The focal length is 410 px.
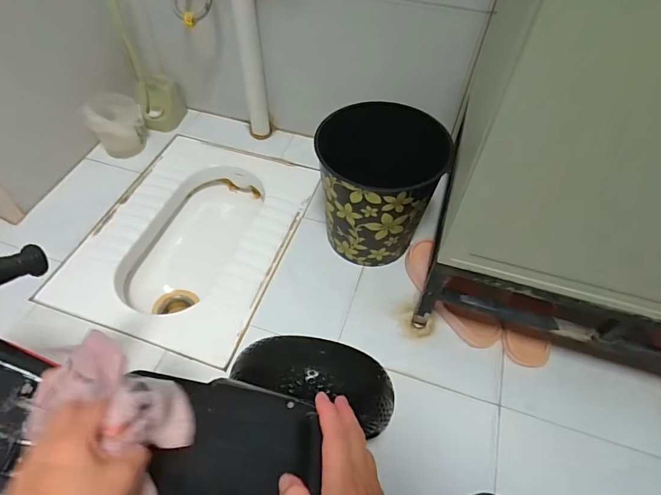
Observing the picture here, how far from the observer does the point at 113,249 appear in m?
0.89

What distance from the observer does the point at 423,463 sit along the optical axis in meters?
0.64

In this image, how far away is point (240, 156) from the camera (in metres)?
1.06

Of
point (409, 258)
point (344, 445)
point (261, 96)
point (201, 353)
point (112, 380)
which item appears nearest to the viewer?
point (344, 445)

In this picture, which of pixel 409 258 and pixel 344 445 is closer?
pixel 344 445

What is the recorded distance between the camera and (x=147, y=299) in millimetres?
941

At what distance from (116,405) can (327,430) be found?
176 millimetres

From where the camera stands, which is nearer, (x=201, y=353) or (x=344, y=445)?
(x=344, y=445)

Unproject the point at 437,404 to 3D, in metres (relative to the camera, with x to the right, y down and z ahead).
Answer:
(0.165, 0.242, 0.644)

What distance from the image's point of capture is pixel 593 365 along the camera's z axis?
29.32 inches

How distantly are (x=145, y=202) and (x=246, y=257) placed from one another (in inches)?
11.33

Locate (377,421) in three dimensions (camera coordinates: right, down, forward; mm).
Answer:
(64, 239, 572)

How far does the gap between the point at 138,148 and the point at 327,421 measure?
96.8cm

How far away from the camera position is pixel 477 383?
29.86 inches

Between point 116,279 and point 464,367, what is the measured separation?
2.383ft

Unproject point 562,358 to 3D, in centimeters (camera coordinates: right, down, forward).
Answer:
(41.1, 19.7, 75.1)

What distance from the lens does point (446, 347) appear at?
79.1 centimetres

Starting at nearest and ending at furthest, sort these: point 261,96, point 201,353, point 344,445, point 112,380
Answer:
point 344,445 < point 112,380 < point 201,353 < point 261,96

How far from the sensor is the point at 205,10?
0.85m

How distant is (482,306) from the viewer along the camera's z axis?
2.233 ft

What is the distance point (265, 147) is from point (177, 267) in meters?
0.40

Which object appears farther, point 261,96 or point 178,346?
point 261,96

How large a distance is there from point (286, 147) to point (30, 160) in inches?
23.92
